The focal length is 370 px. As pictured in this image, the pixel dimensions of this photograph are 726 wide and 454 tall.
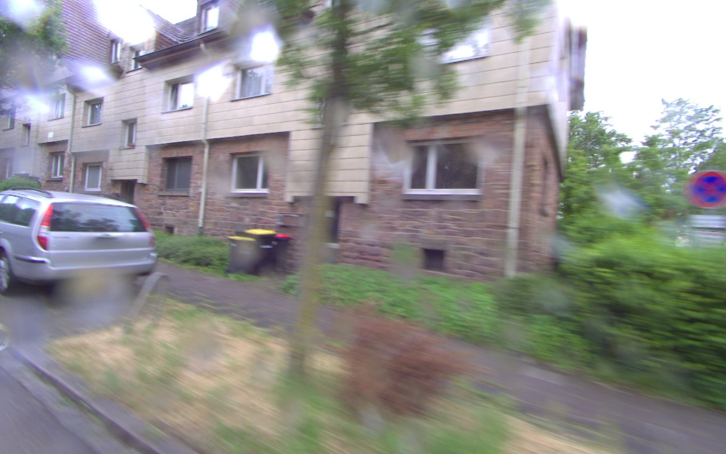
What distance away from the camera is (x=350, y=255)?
9.15m

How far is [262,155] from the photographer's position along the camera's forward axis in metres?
11.2

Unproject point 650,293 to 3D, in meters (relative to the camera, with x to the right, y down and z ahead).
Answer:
(3.38, 0.63, 4.40)

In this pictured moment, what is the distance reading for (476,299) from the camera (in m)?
6.16

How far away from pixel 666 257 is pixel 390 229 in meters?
5.23

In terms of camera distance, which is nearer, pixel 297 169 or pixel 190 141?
pixel 297 169

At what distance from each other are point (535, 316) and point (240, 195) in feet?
28.6

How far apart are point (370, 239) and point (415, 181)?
3400 mm

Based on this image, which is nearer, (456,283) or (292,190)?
(456,283)

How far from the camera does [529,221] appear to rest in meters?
7.18

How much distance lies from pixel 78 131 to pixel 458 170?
1643 cm

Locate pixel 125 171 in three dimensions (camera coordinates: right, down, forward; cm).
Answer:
(-920, -244, 1434)

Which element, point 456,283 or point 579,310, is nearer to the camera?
point 579,310

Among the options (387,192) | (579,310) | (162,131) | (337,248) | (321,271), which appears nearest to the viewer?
(321,271)

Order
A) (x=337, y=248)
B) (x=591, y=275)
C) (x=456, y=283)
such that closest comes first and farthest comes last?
(x=591, y=275)
(x=456, y=283)
(x=337, y=248)

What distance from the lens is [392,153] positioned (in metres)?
8.71

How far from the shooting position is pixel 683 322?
14.3 ft

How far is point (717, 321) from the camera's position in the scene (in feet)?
13.4

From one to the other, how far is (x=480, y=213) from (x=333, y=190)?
208 inches

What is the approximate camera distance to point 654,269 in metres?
4.51

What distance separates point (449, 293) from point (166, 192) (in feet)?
37.6

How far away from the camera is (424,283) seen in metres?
7.00

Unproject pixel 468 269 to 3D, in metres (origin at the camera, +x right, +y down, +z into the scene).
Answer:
(2.14, 0.65, 7.68)
